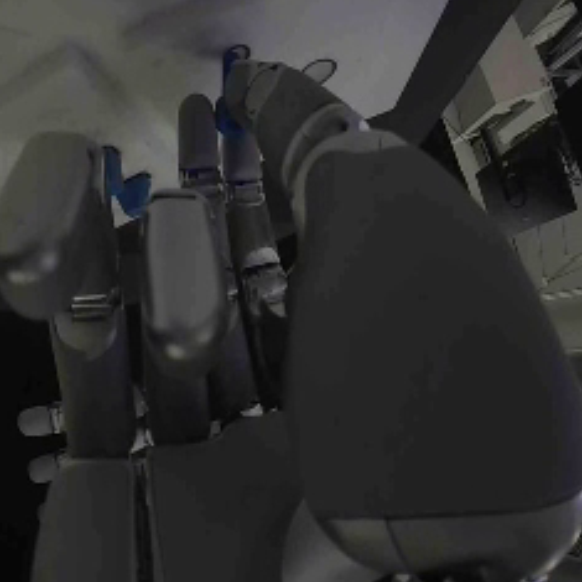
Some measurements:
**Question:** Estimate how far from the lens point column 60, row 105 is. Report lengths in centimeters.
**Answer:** 10.6 centimetres.

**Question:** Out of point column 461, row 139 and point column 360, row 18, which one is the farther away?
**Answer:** Point column 461, row 139.

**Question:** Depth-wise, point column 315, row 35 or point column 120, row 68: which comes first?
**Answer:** Point column 120, row 68.

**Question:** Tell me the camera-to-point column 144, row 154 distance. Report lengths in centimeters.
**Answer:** 16.4 centimetres.

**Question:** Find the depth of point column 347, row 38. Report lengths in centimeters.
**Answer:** 13.7 centimetres.

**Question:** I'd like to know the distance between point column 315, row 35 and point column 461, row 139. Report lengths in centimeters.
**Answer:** 145.9 centimetres.

